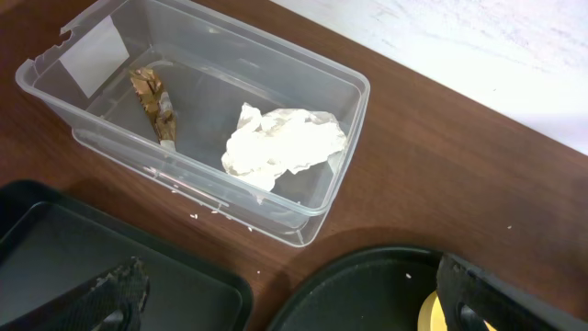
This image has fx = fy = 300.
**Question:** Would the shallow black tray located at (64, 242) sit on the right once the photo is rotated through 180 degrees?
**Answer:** yes

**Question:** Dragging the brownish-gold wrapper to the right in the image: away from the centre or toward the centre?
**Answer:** toward the centre

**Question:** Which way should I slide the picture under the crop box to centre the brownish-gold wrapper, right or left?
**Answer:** right

